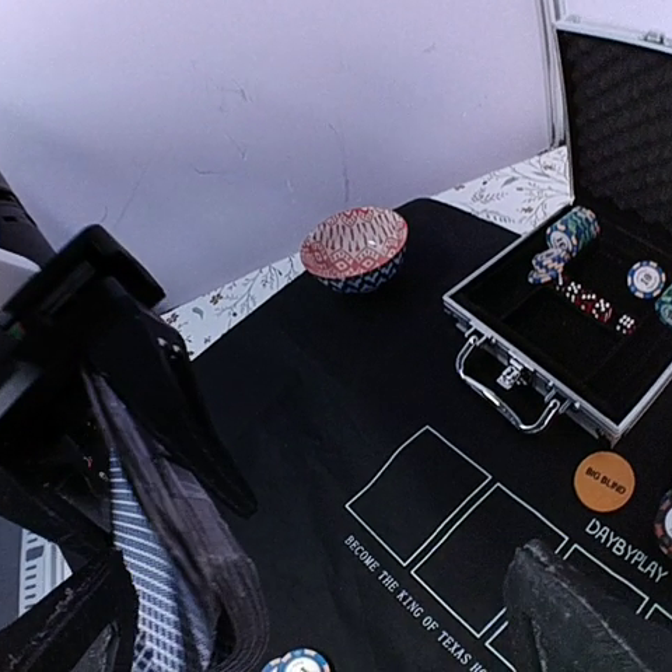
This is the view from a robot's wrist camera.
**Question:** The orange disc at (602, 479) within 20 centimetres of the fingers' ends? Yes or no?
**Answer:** no

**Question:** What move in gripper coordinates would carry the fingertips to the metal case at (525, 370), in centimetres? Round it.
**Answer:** 17 centimetres right; 9 centimetres down; 25 centimetres forward

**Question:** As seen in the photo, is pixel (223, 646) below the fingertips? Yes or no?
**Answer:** yes

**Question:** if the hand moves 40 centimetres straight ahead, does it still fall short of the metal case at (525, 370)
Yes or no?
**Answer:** no

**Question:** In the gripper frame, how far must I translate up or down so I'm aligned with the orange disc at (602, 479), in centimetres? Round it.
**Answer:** 14 centimetres down

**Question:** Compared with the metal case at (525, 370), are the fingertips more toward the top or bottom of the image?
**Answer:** bottom

